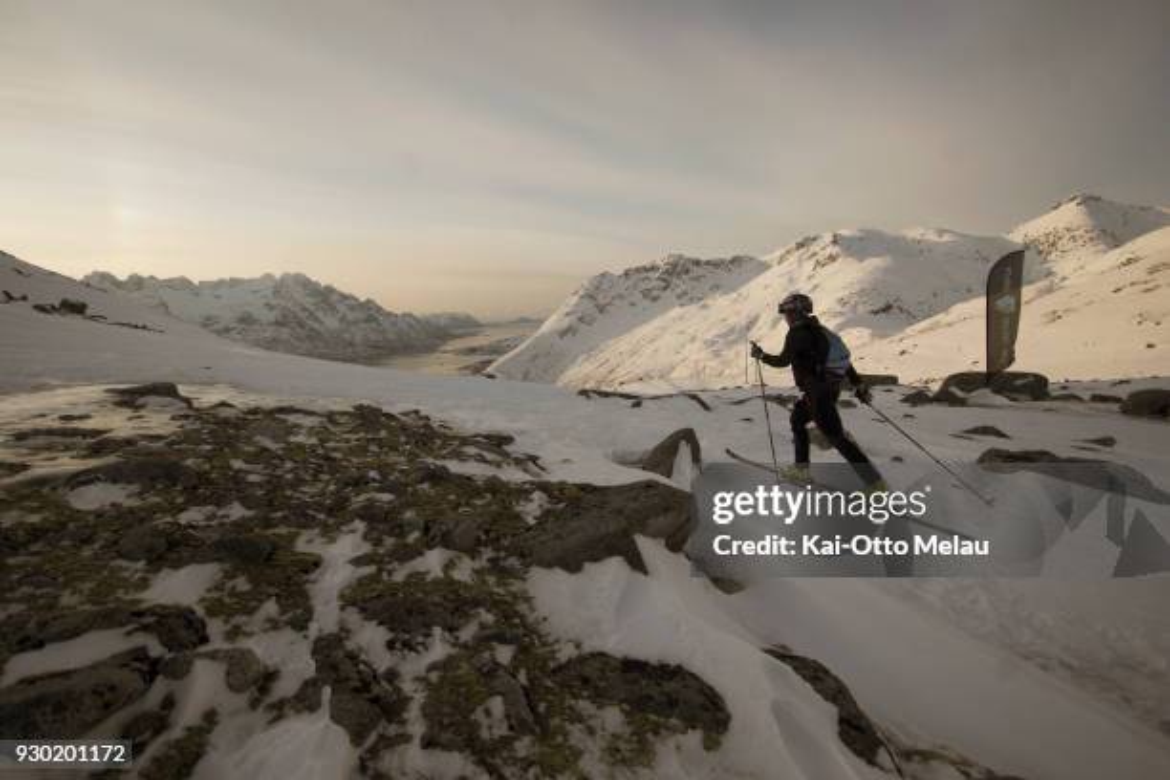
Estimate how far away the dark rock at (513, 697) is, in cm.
305.5
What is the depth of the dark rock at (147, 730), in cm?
251.0
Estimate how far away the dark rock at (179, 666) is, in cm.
285.6
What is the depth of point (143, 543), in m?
3.809
